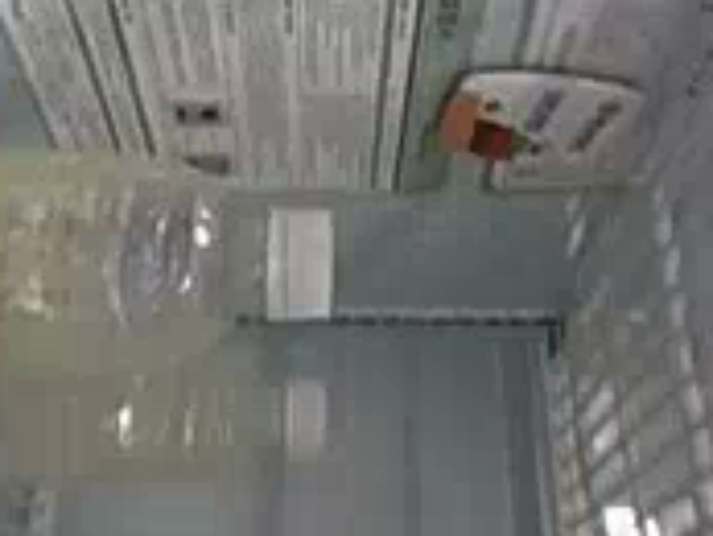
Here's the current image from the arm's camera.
Prompt: If I'm looking through this camera, how far away is point (30, 331)?
Options: 0.220 m | 0.142 m | 0.342 m
Response: 0.220 m

Prompt: Out of point (385, 270) and point (665, 72), which one is the farther away?
Options: point (385, 270) | point (665, 72)
Response: point (385, 270)

Prompt: Please tell me whether point (414, 439) or point (117, 63) is farther from the camera.
Options: point (414, 439) | point (117, 63)
Response: point (414, 439)

Prompt: depth from camera for point (286, 348)
Options: 0.526 m | 0.289 m
Response: 0.526 m

Prompt: If I'm looking through this camera, how far away is point (335, 323)?
Options: 0.517 m | 0.144 m | 0.273 m
Response: 0.517 m

